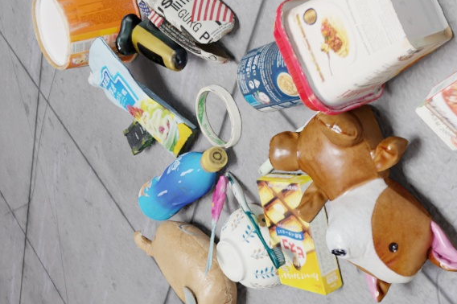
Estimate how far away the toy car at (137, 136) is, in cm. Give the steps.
Opposite edges: (129, 124), (150, 146)
Real size across the view ~ 4.6 cm
Size in pixels = sqrt((150 - 129)**2 + (146 - 124)**2) = 30 px
Focal length ~ 740 px
Depth = focal length * real size / size in pixels = 740 * 4.6 / 30 = 113.5 cm
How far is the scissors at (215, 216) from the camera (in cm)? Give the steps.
Opposite edges: (222, 175), (208, 273)
Real size across the view ~ 13.3 cm
Size in pixels = sqrt((222 - 208)**2 + (273 - 175)**2) = 99 px
Depth = focal length * real size / size in pixels = 740 * 13.3 / 99 = 99.4 cm
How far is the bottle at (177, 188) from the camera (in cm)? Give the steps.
Opposite edges: (144, 214), (224, 149)
Real size across the view ~ 14.5 cm
Size in pixels = sqrt((224 - 144)**2 + (214 - 149)**2) = 103 px
Depth = focal length * real size / size in pixels = 740 * 14.5 / 103 = 104.2 cm
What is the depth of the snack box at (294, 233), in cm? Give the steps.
Opposite edges: (281, 172), (312, 292)
Real size across the view ~ 14.9 cm
Size in pixels = sqrt((312 - 281)**2 + (292 - 172)**2) = 124 px
Depth = focal length * real size / size in pixels = 740 * 14.9 / 124 = 88.9 cm
